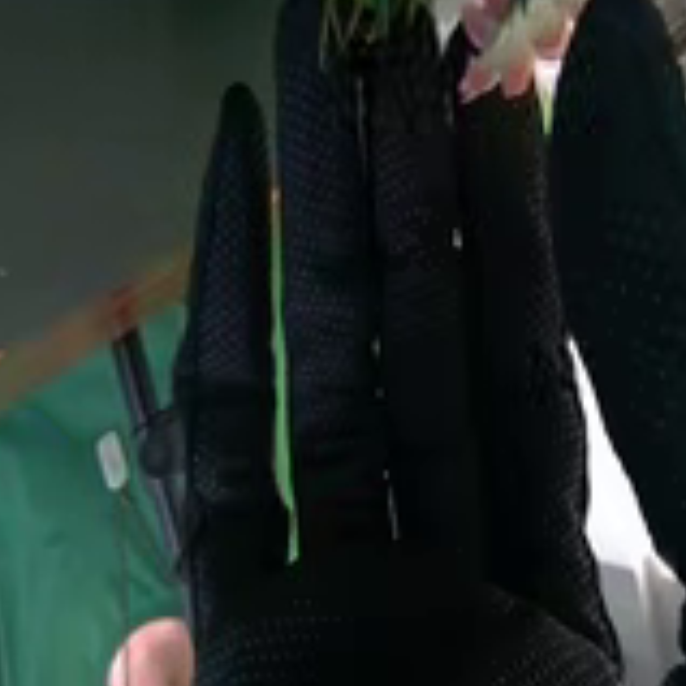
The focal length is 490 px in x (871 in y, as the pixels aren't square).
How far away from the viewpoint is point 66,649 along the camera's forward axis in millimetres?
706

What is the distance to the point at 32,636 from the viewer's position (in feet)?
2.301

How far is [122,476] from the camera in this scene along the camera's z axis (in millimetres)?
726

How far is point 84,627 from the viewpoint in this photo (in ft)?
2.321

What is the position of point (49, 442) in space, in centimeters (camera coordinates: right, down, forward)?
(-39.5, 7.5, 70.1)

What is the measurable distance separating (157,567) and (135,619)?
0.047 metres

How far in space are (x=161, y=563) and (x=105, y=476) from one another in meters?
0.103

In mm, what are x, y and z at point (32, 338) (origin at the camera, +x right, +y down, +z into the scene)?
(-147, -1, 248)

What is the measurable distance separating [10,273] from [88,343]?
14.2 cm

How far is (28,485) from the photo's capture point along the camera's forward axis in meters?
0.693

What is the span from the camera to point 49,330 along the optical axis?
0.825ft

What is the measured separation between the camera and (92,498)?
71.3 centimetres

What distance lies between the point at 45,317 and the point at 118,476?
529mm

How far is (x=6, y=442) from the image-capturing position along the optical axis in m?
0.690
